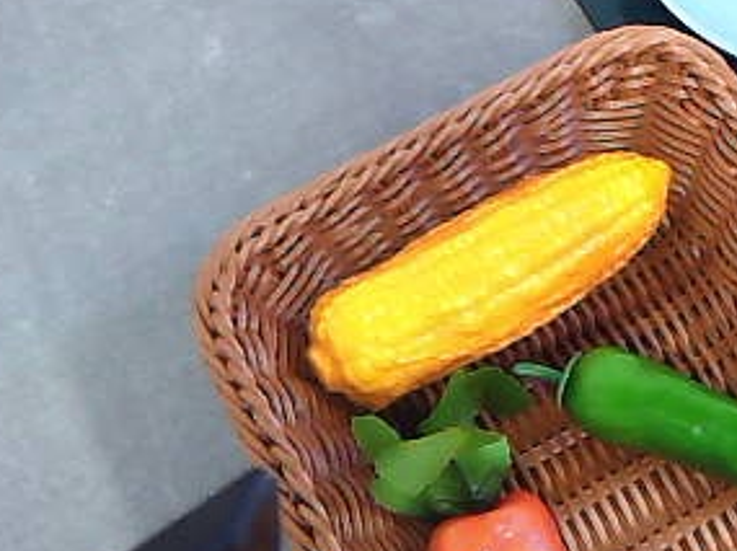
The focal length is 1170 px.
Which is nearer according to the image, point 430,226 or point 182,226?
point 430,226

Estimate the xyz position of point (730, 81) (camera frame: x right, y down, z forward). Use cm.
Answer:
(12.2, -6.6, 38.3)

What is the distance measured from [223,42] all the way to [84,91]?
0.204 ft

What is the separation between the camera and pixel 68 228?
19.82 inches

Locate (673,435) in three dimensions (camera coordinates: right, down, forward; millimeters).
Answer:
(95, 51, 362)

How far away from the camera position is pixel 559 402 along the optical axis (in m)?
0.380

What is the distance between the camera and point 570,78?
39.9cm

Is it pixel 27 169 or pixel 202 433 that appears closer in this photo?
pixel 202 433

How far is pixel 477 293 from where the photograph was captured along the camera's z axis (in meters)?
0.380

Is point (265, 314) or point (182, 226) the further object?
point (182, 226)

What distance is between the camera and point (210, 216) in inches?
19.26

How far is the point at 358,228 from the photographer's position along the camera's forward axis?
16.28 inches

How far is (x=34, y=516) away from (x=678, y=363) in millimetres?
237

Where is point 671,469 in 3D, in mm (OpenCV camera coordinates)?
(101, 66, 390)

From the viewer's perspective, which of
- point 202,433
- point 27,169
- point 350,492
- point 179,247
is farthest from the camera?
point 27,169

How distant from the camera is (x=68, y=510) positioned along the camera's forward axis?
17.84 inches

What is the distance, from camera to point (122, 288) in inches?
19.11

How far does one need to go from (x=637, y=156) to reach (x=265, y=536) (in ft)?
1.004

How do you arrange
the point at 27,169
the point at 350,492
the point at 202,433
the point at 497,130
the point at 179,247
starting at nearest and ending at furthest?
the point at 350,492 → the point at 497,130 → the point at 202,433 → the point at 179,247 → the point at 27,169

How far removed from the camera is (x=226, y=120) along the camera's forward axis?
50.6cm

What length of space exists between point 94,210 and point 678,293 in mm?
240

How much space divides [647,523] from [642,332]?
0.218 ft

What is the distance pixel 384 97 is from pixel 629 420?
189 mm
